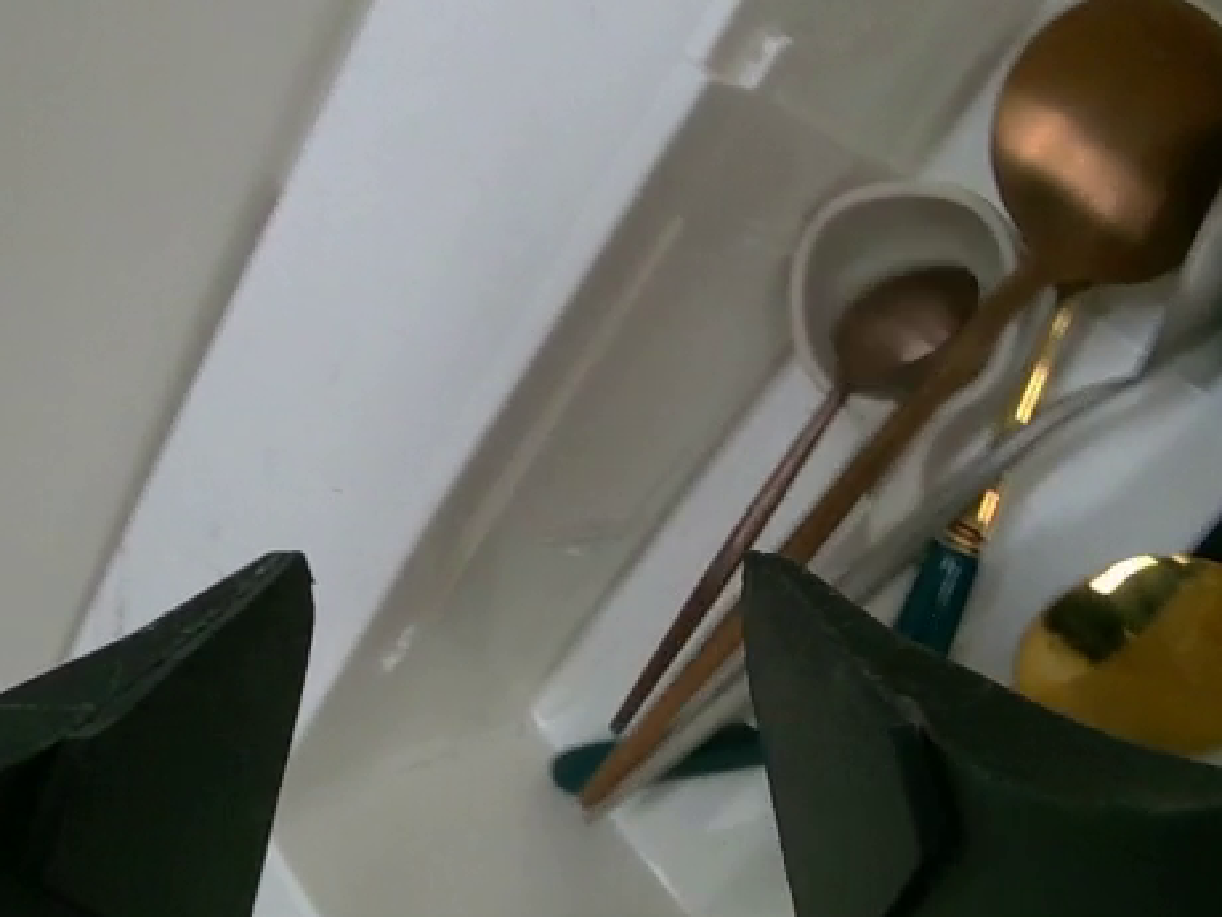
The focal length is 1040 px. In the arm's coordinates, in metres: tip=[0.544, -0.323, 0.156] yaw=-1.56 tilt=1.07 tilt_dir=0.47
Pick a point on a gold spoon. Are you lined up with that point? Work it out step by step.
Gold spoon: pixel (1162, 647)
Going straight down, the gripper lands at: (807, 539)
Error right in the picture ≈ 0.065 m
Error up in the picture ≈ -0.018 m
Picture right, in the arm's axes = (cos(yaw), sin(yaw)) = (cos(-1.56), sin(-1.56)) = (0.011, -1.000)
Picture up, in the arm's axes = (-sin(yaw), cos(yaw)) = (1.000, 0.011)
Move = error right · picture right + error up · picture up = 0.065 · (0.011, -1.000) + (-0.018) · (1.000, 0.011) = (-0.017, -0.065) m
Goal = tip + move = (0.544, -0.323) + (-0.017, -0.065) = (0.527, -0.388) m
Length of the move = √((-0.017)² + (-0.065)²) = 0.067 m
Lined up (within 0.02 m)? 0.067 ≥ 0.02, so no
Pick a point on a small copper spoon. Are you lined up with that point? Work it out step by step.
Small copper spoon: pixel (899, 317)
Going straight down, the gripper lands at: (807, 539)
Error right in the picture ≈ 0.021 m
Error up in the picture ≈ 0.045 m
Picture right, in the arm's axes = (cos(yaw), sin(yaw)) = (cos(-1.56), sin(-1.56)) = (0.011, -1.000)
Picture up, in the arm's axes = (-sin(yaw), cos(yaw)) = (1.000, 0.011)
Move = error right · picture right + error up · picture up = 0.021 · (0.011, -1.000) + 0.045 · (1.000, 0.011) = (0.045, -0.021) m
Goal = tip + move = (0.544, -0.323) + (0.045, -0.021) = (0.589, -0.344) m
Length of the move = √(0.045² + (-0.021)²) = 0.050 m
Lined up (within 0.02 m)? 0.050 ≥ 0.02, so no
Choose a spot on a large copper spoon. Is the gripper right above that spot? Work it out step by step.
Large copper spoon: pixel (1125, 89)
Going straight down, the gripper lands at: (807, 539)
Error right in the picture ≈ 0.064 m
Error up in the picture ≈ 0.077 m
Picture right, in the arm's axes = (cos(yaw), sin(yaw)) = (cos(-1.56), sin(-1.56)) = (0.011, -1.000)
Picture up, in the arm's axes = (-sin(yaw), cos(yaw)) = (1.000, 0.011)
Move = error right · picture right + error up · picture up = 0.064 · (0.011, -1.000) + 0.077 · (1.000, 0.011) = (0.078, -0.063) m
Goal = tip + move = (0.544, -0.323) + (0.078, -0.063) = (0.622, -0.386) m
Length of the move = √(0.078² + (-0.063)²) = 0.100 m
Lined up (within 0.02 m)? 0.100 ≥ 0.02, so no
